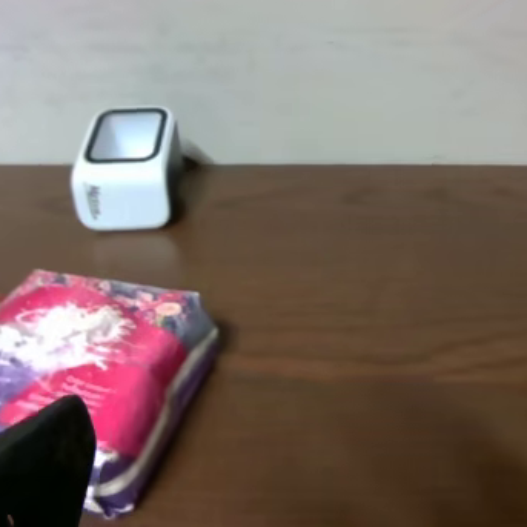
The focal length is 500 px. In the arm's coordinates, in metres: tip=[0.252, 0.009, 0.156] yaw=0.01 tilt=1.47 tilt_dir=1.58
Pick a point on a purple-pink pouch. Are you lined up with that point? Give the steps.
Purple-pink pouch: at (59, 364)
Spot straight below the gripper: below the picture
Error right in the picture ≈ -0.136 m
Error up in the picture ≈ 0.119 m
Picture right, in the arm's axes = (cos(yaw), sin(yaw)) = (cos(0.01), sin(0.01)) = (1.000, 0.010)
Picture up, in the arm's axes = (-sin(yaw), cos(yaw)) = (-0.010, 1.000)
Move = error right * picture right + error up * picture up = -0.136 * (1.000, 0.010) + 0.119 * (-0.010, 1.000) = (-0.137, 0.118) m
Target = tip + move = (0.252, 0.009) + (-0.137, 0.118) = (0.115, 0.127) m
Distance to move = sqrt((-0.137)^2 + 0.118^2) = 0.181 m
Lined up (within 0.02 m)? 0.181 >= 0.02, so no
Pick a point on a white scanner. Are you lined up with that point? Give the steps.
White scanner: at (126, 165)
Spot straight below the gripper: below the picture
Error right in the picture ≈ -0.186 m
Error up in the picture ≈ 0.365 m
Picture right, in the arm's axes = (cos(yaw), sin(yaw)) = (cos(0.01), sin(0.01)) = (1.000, 0.010)
Picture up, in the arm's axes = (-sin(yaw), cos(yaw)) = (-0.010, 1.000)
Move = error right * picture right + error up * picture up = -0.186 * (1.000, 0.010) + 0.365 * (-0.010, 1.000) = (-0.190, 0.363) m
Target = tip + move = (0.252, 0.009) + (-0.190, 0.363) = (0.062, 0.372) m
Distance to move = sqrt((-0.190)^2 + 0.363^2) = 0.410 m
Lined up (within 0.02 m)? 0.410 >= 0.02, so no
